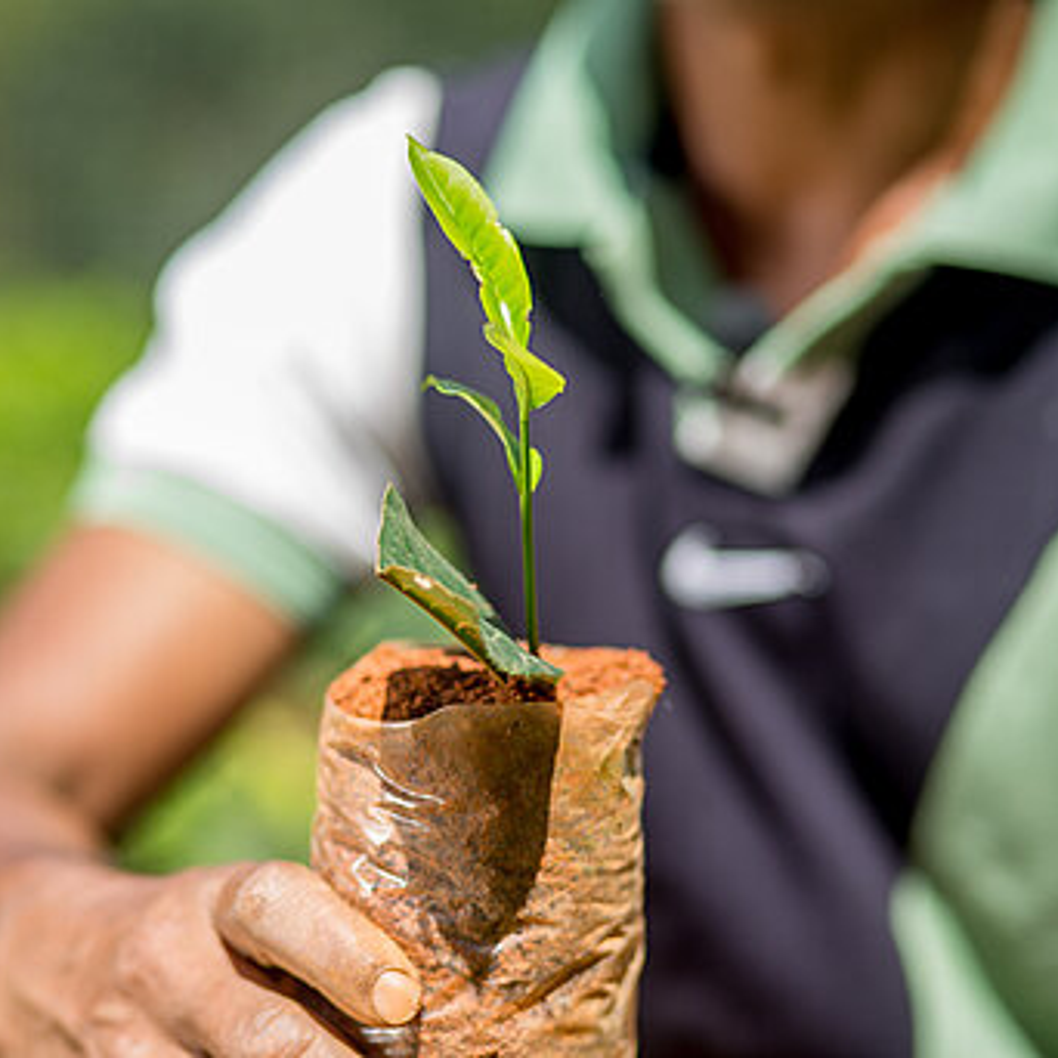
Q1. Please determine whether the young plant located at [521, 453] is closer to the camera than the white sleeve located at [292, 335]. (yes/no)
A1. Yes

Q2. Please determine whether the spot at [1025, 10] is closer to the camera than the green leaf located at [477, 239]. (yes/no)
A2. No

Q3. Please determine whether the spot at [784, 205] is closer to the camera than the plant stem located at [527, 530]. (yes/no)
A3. No

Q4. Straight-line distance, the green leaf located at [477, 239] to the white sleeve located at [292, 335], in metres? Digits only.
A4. 0.391

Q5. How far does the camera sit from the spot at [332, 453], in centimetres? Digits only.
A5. 95.1

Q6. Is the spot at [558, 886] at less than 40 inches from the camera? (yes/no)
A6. Yes

